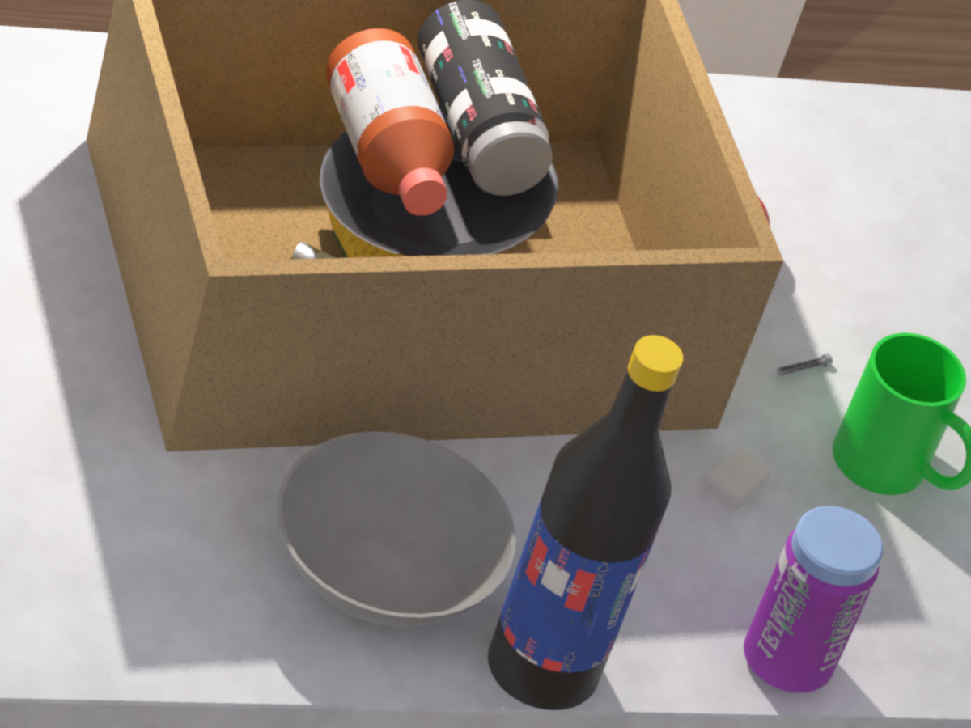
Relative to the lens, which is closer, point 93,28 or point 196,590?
point 196,590

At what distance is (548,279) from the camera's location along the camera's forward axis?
8.391 feet

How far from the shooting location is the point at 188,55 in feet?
8.95

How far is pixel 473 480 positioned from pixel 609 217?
0.34 m

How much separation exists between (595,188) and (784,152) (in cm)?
16.9

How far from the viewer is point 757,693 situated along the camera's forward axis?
256.2cm

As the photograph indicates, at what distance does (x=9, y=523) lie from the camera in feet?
8.26

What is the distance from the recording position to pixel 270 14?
2716 mm

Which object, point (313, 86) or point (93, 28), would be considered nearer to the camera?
point (313, 86)

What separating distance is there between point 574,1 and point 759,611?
497 millimetres

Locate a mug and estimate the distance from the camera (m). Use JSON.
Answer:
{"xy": [903, 416], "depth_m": 2.659}

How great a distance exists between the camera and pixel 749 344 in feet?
8.73

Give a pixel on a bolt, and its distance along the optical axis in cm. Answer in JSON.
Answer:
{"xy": [806, 365], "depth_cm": 277.8}

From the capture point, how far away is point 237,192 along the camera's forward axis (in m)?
2.77

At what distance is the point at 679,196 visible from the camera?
274.2cm

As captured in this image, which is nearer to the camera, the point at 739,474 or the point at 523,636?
the point at 523,636

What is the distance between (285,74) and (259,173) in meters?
0.08

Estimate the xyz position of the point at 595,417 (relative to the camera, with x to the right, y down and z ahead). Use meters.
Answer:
(0.076, 0.037, 2.680)

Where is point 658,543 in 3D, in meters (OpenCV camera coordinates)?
(0.118, 0.123, 2.635)
